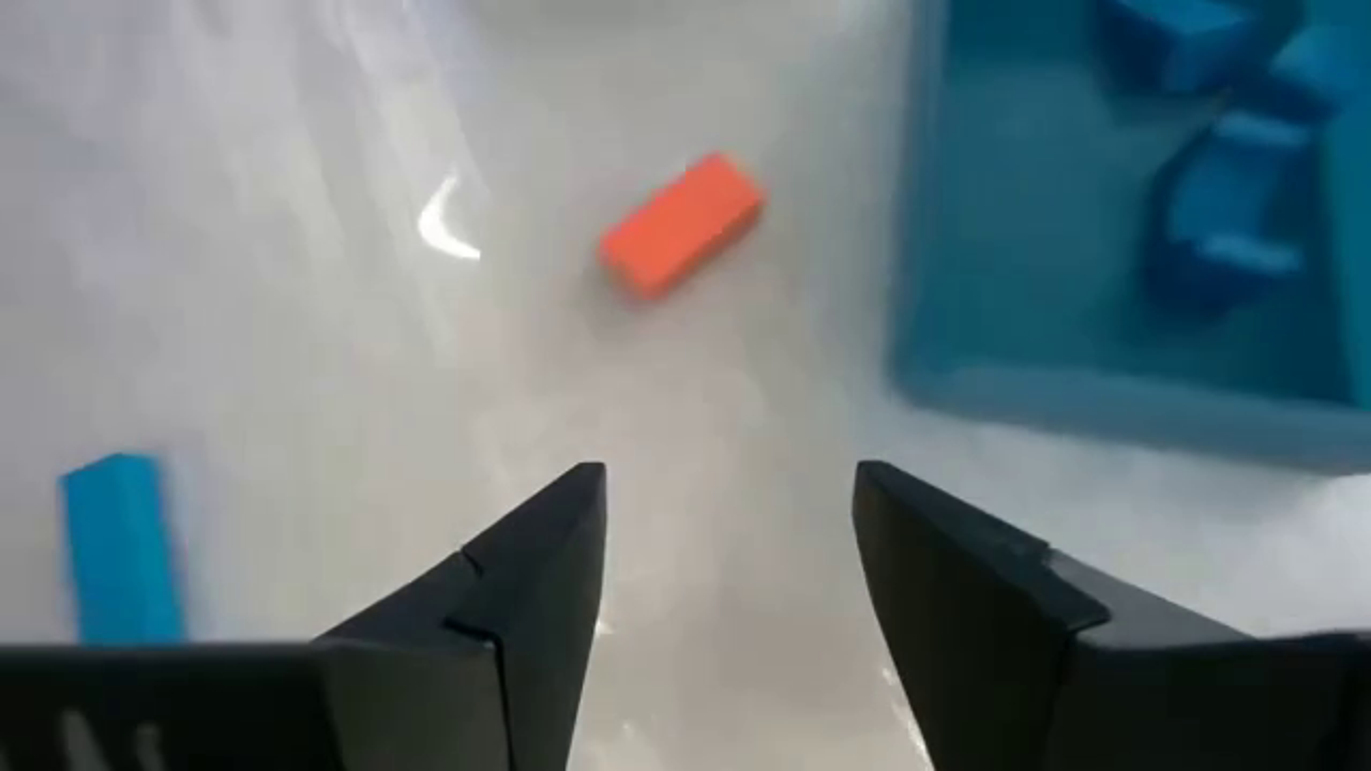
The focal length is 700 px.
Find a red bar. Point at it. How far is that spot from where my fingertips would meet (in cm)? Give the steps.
Where the fingertips would meet: at (749, 501), depth: about 10.9 cm
Red bar: at (682, 221), depth: about 25.7 cm
Forward = object depth - fingertip depth = 25.7 - 10.9 = 14.8 cm
Right of the fingertips: about -1.0 cm
Down from the fingertips: about -7.8 cm
Total distance = sqrt(forward^2 + right^2 + down^2) = sqrt(14.8^2 + (-1.0)^2 + (-7.8)^2) = 16.8 cm
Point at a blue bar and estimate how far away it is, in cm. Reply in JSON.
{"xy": [110, 547], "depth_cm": 22.0}
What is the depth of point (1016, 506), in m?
0.233
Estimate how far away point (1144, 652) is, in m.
0.054
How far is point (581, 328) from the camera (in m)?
0.259
